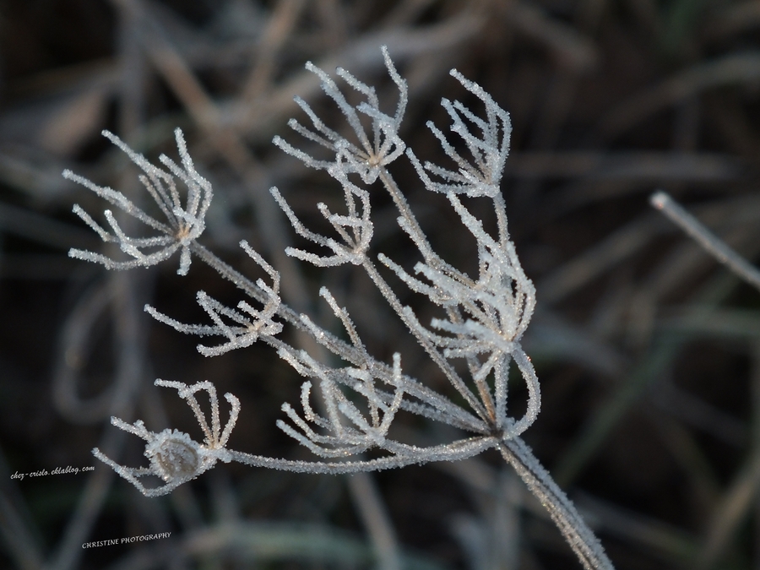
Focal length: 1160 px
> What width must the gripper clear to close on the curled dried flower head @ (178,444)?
1.3 cm.
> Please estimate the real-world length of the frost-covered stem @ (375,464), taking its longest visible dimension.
2.5 cm.
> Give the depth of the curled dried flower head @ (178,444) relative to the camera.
11.0 cm.
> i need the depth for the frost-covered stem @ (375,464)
10.9 cm.
